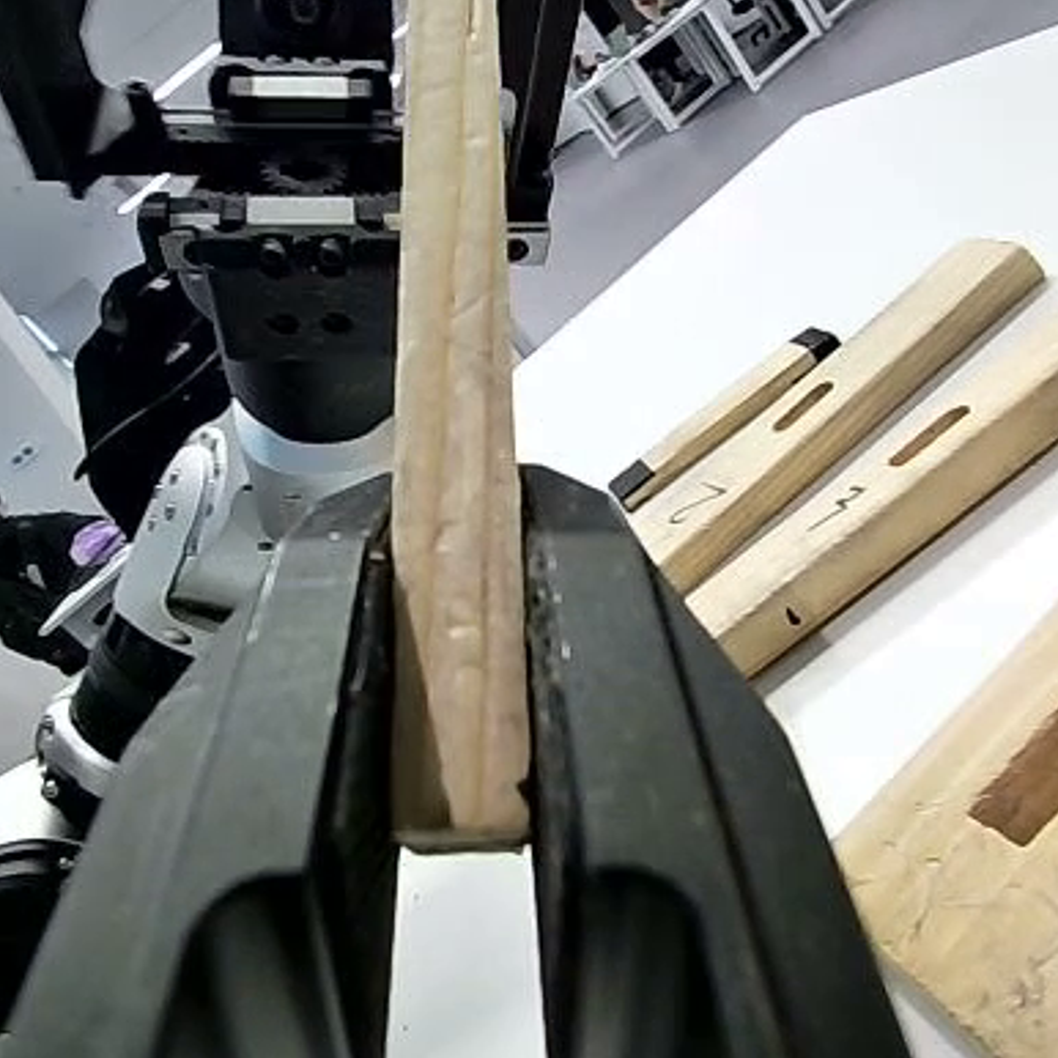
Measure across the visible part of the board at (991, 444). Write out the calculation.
Real span ≈ 3.2 cm
Opposite edges: (952, 394), (1013, 472)
Span in pixels = √((1013 - 952)² + (472 - 394)²) = 99 px
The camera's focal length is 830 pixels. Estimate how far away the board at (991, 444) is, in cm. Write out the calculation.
Distance = focal length · real span / span in pixels = 830 · 3.2 / 99 = 26.8 cm
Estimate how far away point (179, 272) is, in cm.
17.2
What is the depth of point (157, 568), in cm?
27.3
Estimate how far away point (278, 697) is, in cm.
6.1
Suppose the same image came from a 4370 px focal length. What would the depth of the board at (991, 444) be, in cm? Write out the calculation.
Distance = focal length · real span / span in pixels = 4370 · 3.2 / 99 = 141.3 cm
